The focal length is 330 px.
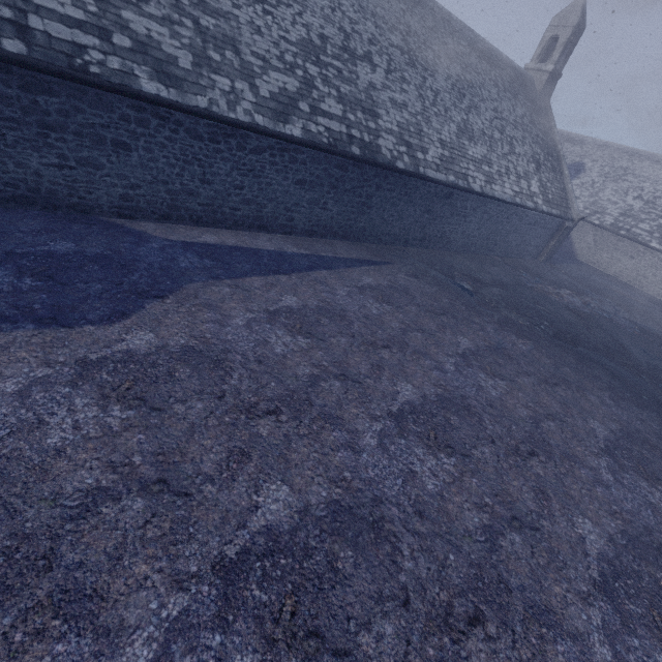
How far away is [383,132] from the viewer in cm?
1141

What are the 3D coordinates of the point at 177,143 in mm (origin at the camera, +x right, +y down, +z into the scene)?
(-3731, -4560, 8039)

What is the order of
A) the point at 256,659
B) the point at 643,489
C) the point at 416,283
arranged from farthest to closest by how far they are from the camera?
the point at 416,283
the point at 643,489
the point at 256,659

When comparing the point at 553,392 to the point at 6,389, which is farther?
the point at 553,392

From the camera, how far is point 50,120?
22.1 ft

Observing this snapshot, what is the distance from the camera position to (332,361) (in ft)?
20.8

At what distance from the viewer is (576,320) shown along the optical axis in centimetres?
1349

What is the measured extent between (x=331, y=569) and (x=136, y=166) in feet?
29.9

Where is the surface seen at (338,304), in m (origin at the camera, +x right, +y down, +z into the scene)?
(0.19, -0.66, 8.28)

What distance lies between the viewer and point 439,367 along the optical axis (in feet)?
24.1

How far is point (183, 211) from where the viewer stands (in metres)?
9.05

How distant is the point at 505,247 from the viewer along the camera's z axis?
18875 mm

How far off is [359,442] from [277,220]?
8.02 meters

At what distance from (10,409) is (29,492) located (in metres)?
1.16

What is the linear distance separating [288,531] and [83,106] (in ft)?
29.1

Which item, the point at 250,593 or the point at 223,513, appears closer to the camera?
the point at 250,593

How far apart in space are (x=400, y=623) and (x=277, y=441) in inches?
92.5

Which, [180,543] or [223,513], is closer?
[180,543]

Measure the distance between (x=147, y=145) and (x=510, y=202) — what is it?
15616 millimetres

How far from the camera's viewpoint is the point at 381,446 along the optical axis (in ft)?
16.5

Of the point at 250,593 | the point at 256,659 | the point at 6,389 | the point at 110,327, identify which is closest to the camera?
the point at 256,659

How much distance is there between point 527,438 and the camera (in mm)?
6270

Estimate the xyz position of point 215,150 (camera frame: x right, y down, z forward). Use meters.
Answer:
(-2.98, -4.66, 8.55)
